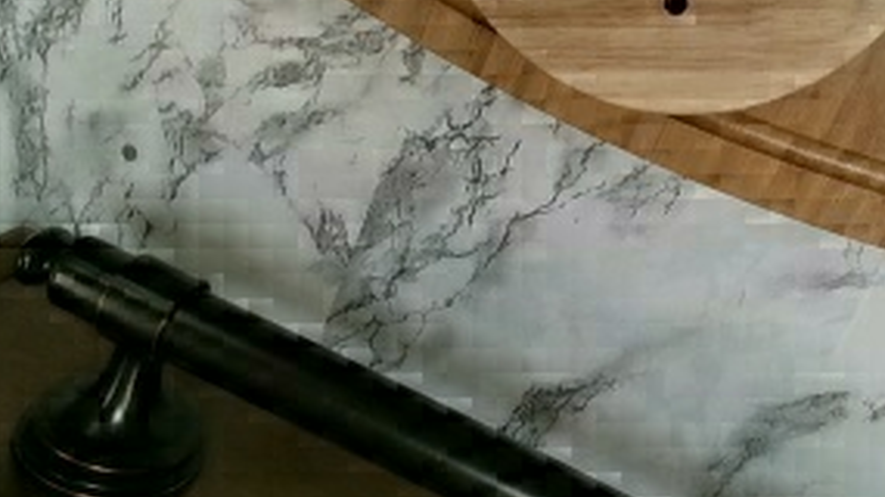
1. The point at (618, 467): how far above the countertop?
0 millimeters.
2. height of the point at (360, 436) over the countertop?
86 millimeters.
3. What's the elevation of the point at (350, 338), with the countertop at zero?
0 millimeters.
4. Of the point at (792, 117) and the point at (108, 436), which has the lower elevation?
The point at (792, 117).
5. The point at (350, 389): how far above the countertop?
81 millimeters.
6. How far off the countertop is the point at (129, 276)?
81 millimeters.
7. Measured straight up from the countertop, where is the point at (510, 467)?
81 millimeters.
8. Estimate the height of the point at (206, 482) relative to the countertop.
75 millimeters.
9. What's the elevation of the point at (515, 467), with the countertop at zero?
80 millimeters.
